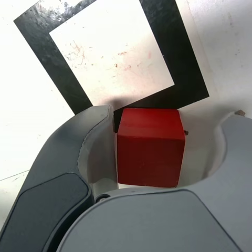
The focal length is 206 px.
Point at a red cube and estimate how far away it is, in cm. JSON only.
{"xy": [150, 149], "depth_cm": 12.1}
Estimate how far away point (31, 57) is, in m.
0.15
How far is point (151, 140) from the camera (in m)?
0.12
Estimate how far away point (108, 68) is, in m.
0.14
